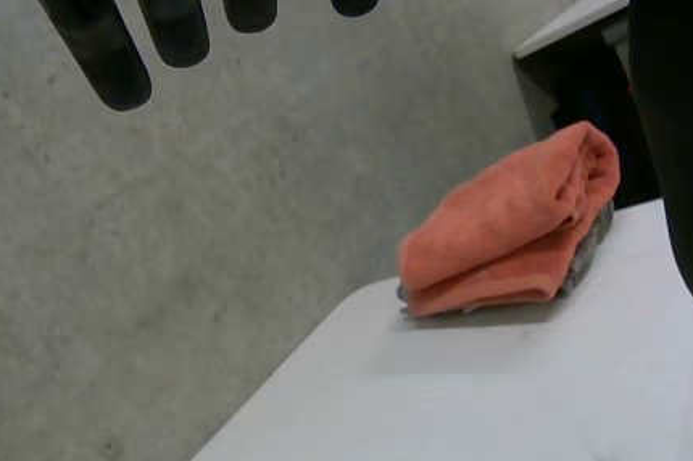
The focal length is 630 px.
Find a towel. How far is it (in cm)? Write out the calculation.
Location: (500, 237)
Endpoints: (410, 302), (617, 171)
Apparent size = √((617 − 410)² + (302 − 171)²) = 245 px
Real size ≈ 25.1 cm
Distance from the camera = focal length × real size ÷ apparent size = 630 × 25.1 ÷ 245 = 64.5 cm
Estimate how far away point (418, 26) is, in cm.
136.3
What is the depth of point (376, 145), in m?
1.147
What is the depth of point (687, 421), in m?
0.385
